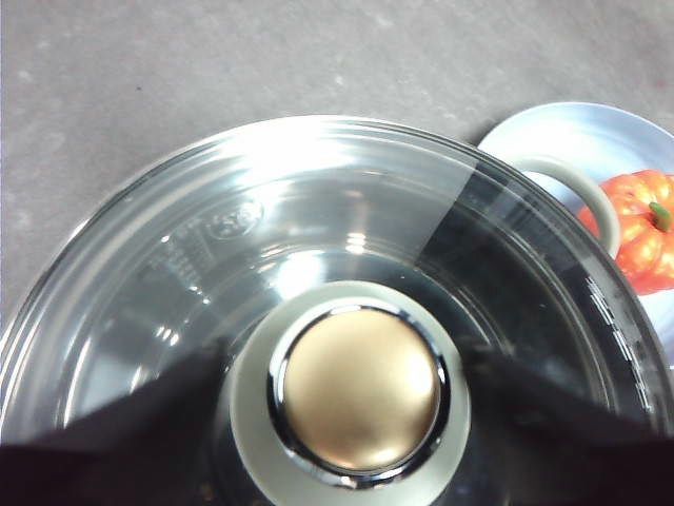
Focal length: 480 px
measured fingertip distance to the knob near (363, 390)	23 millimetres
